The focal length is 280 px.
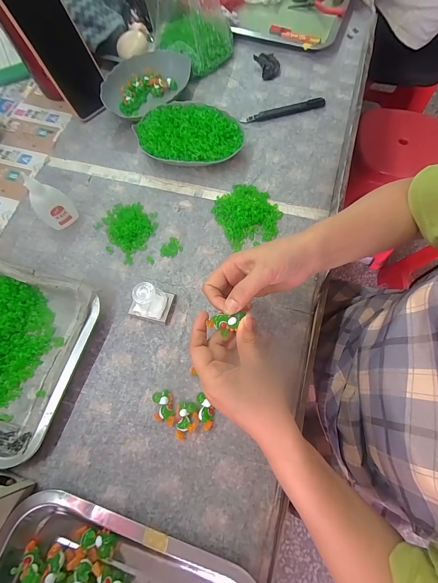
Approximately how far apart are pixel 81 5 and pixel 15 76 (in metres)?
0.171

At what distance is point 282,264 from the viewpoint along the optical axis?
259mm

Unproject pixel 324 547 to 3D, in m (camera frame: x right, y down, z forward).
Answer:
(0.091, 0.219, 0.225)

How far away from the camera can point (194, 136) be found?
0.437m

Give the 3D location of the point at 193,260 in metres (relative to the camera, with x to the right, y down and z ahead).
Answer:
(-0.034, -0.042, 0.394)

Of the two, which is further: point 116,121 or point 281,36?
point 281,36

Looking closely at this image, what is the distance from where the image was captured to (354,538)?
0.225m

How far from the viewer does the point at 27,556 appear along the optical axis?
267mm

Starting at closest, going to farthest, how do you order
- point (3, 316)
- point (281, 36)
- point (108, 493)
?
point (108, 493)
point (3, 316)
point (281, 36)

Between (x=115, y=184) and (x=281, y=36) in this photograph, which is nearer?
(x=115, y=184)

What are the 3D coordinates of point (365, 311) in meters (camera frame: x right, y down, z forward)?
(0.227, 0.032, 0.417)

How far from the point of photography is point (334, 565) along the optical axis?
22.3 centimetres

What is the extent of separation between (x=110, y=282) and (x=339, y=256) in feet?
0.972

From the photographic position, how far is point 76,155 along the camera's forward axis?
0.472 m

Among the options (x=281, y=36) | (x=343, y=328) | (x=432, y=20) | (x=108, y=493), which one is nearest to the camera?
(x=108, y=493)

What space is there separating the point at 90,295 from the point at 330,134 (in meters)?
0.450

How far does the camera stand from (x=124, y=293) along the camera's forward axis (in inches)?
14.97

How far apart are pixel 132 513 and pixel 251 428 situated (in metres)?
0.173

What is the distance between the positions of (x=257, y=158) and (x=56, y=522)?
1.753 ft

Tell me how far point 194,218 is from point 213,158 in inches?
3.90

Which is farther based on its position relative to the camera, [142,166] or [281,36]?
[281,36]

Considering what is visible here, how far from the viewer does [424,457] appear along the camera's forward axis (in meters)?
0.202

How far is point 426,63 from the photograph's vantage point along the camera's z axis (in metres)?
0.895
